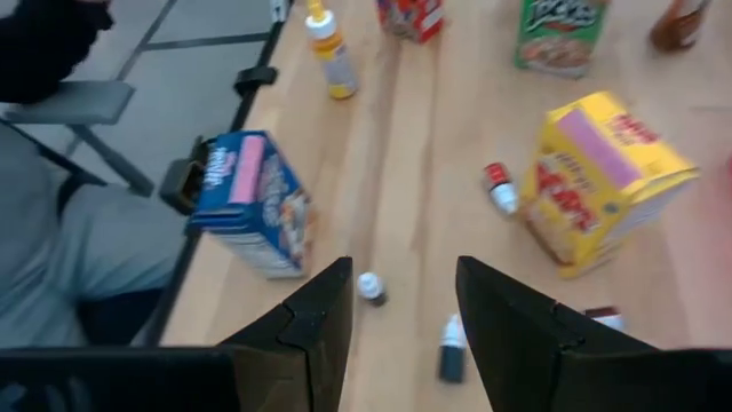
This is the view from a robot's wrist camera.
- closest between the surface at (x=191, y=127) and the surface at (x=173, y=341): surface at (x=173, y=341)
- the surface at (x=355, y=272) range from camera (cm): 33.2
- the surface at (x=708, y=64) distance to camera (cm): 36.1
